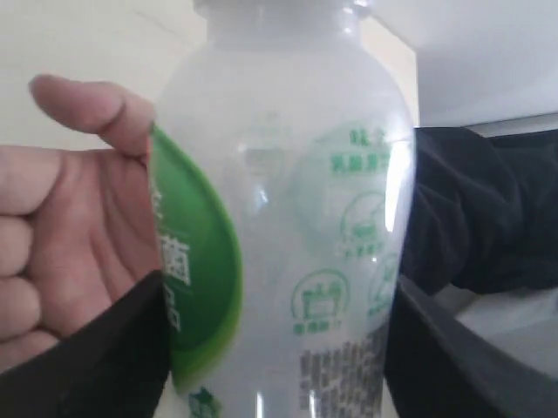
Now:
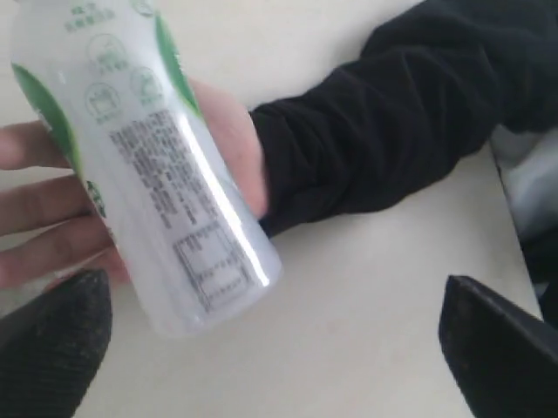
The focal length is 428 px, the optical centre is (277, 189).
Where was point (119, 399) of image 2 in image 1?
out of view
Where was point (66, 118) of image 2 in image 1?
moved
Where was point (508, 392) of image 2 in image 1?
on the gripper
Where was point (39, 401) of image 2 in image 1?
on the gripper
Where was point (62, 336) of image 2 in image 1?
on the gripper
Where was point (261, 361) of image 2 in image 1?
out of view
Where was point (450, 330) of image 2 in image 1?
on the gripper
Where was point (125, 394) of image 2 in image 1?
out of view
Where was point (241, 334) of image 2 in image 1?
out of view
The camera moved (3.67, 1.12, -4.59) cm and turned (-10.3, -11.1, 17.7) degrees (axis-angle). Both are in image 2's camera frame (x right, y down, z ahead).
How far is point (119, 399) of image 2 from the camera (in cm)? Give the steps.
Match in image 1: out of view, so can't triangulate
Depth by eye ≈ 27.7 cm
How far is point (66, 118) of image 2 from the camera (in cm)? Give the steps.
Match in image 1: it moved, so can't triangulate
Depth by eye ≈ 15.0 cm
